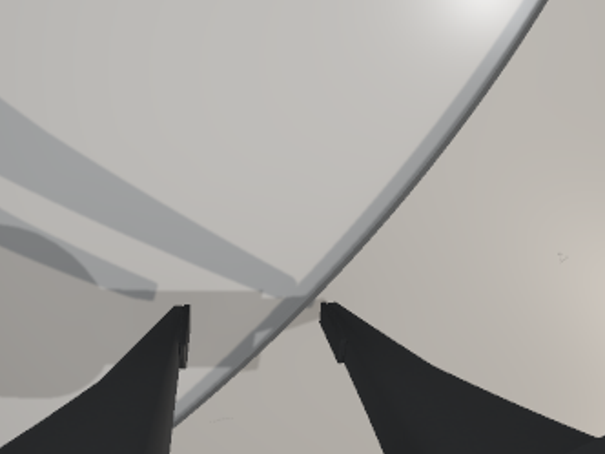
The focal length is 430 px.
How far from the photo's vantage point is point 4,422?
11.4 cm

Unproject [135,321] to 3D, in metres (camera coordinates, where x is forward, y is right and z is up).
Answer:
(0.105, -0.042, -0.026)

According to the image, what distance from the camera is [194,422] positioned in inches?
4.77

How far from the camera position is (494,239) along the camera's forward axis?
0.115 metres

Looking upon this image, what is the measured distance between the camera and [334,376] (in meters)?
0.123

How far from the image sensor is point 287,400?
0.405 feet

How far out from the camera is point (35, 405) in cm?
11.3

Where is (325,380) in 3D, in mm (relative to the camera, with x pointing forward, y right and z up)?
(123, 8, -45)

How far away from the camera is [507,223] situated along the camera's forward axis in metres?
0.114

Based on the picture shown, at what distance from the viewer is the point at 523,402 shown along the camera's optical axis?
155 millimetres

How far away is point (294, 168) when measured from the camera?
9.7 cm
